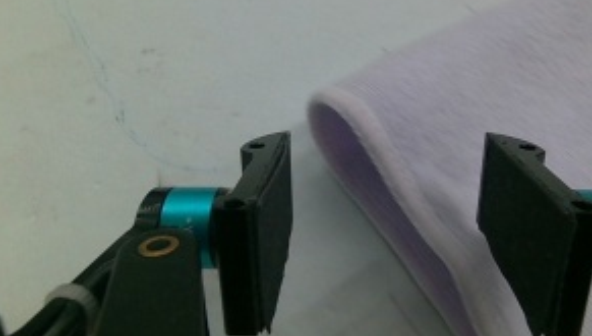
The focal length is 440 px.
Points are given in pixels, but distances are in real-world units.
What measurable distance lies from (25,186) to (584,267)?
148 millimetres

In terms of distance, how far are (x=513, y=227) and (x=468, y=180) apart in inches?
1.20

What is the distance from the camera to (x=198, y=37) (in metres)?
0.167

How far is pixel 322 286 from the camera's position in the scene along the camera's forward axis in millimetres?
121

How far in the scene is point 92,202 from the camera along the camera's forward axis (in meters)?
0.137

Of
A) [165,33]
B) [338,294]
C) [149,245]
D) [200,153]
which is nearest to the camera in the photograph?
[149,245]

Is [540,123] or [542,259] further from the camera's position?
[540,123]

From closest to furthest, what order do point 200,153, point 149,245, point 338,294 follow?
point 149,245
point 338,294
point 200,153

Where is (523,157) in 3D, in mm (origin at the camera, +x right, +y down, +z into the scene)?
(45, -2, 84)

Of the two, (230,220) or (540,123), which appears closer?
(230,220)

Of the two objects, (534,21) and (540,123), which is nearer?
(540,123)

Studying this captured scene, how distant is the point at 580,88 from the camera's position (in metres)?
0.143

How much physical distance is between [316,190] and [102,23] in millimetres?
108

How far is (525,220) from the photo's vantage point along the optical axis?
79 mm

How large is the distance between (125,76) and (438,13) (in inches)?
4.70

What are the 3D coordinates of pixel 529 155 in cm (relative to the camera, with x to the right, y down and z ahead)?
(4.8, -0.2, 8.5)

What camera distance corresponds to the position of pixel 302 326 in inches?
4.59

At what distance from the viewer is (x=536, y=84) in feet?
0.460

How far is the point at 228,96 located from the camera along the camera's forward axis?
0.153m

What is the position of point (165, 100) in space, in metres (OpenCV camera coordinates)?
(-0.043, -0.023, 0.154)

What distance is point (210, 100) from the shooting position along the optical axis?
0.501ft

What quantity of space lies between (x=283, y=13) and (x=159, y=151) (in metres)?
0.072
